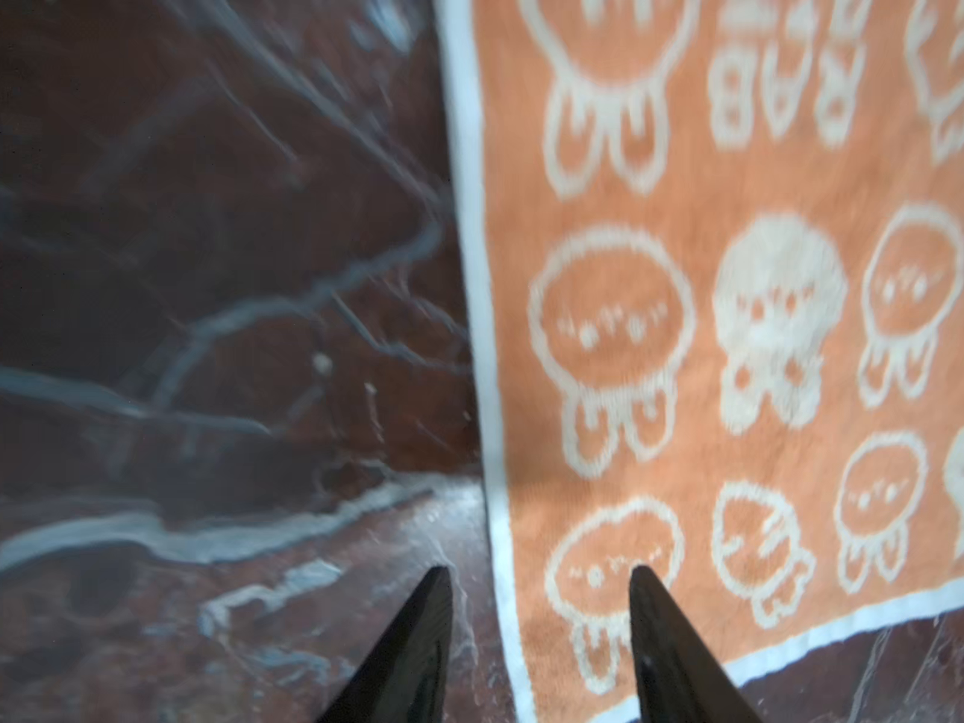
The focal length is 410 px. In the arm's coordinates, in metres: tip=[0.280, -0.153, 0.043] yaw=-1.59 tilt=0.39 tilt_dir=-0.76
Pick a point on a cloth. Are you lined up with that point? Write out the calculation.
Cloth: at (778, 314)
Where the gripper would land: (510, 522)
Offset right in the picture ≈ 0.092 m
Offset up in the picture ≈ 0.056 m
Picture right, in the arm's axes = (cos(yaw), sin(yaw)) = (cos(-1.59), sin(-1.59)) = (-0.019, -1.000)
Picture up, in the arm's axes = (-sin(yaw), cos(yaw)) = (1.000, -0.019)
Move = offset right × picture right + offset up × picture up = 0.092 × (-0.019, -1.000) + 0.056 × (1.000, -0.019) = (0.054, -0.093) m
Goal = tip + move = (0.280, -0.153) + (0.054, -0.093) = (0.334, -0.246) m
Length of the move = √(0.054² + (-0.093)²) = 0.108 m
Lined up (within 0.02 m)? 0.108 ≥ 0.02, so no
